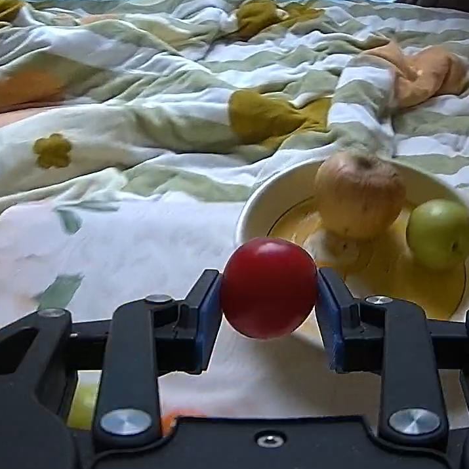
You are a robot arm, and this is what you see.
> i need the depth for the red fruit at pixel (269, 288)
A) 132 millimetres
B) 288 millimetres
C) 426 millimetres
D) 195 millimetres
A
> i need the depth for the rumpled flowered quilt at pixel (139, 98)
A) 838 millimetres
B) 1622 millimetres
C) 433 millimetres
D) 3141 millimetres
A
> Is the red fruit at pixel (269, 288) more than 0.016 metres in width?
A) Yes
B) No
A
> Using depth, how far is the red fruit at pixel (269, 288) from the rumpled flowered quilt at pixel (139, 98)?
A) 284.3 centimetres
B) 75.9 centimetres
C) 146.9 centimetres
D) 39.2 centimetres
B
